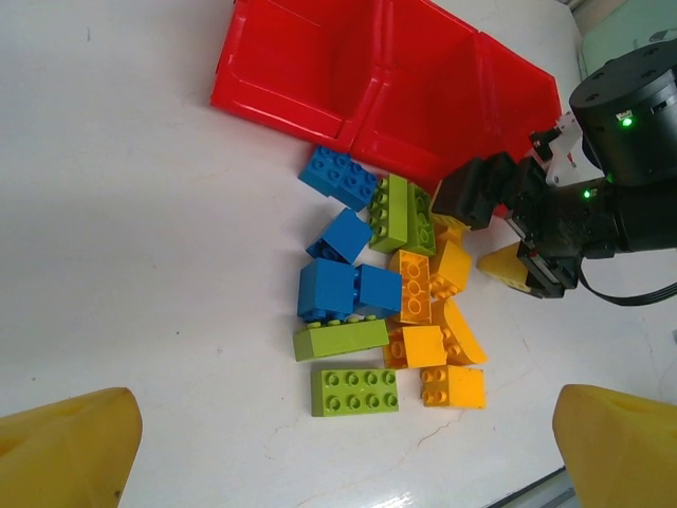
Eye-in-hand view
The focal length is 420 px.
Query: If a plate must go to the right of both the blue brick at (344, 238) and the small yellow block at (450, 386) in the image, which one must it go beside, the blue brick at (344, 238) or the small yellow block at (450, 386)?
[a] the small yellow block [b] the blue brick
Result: a
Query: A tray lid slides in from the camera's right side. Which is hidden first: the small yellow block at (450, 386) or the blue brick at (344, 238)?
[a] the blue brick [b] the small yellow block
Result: b
